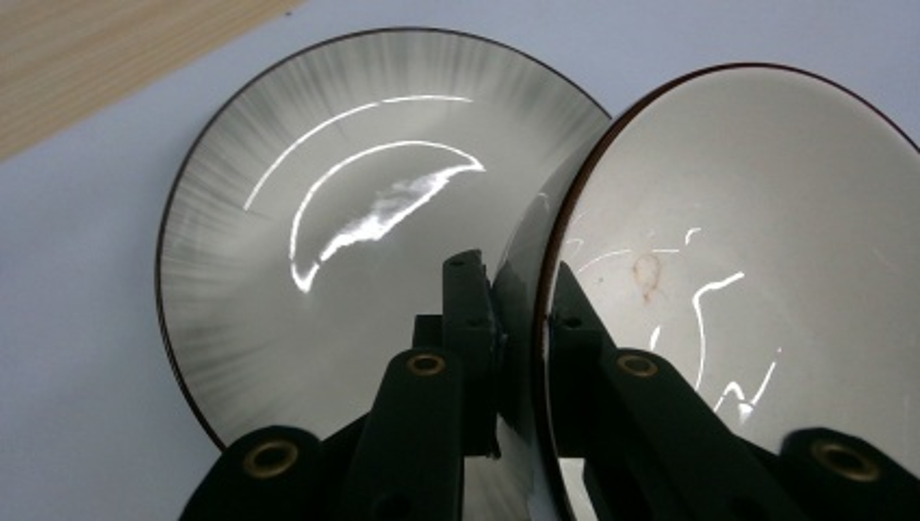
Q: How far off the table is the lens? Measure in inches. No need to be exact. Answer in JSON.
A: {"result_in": 7}
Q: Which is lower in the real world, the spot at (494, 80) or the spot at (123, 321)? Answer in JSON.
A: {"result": "spot at (123, 321)"}
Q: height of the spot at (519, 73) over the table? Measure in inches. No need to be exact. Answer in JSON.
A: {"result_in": 1}
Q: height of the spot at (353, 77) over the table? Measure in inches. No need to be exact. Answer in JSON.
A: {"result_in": 1}
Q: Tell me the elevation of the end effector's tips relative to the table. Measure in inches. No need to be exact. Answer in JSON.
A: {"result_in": 3}
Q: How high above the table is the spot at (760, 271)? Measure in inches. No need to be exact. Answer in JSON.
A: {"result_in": 2}
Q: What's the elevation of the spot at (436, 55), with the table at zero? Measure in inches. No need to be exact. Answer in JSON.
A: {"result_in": 1}
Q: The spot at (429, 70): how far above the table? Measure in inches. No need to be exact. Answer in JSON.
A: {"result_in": 1}
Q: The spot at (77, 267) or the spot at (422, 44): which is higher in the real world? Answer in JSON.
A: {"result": "spot at (422, 44)"}
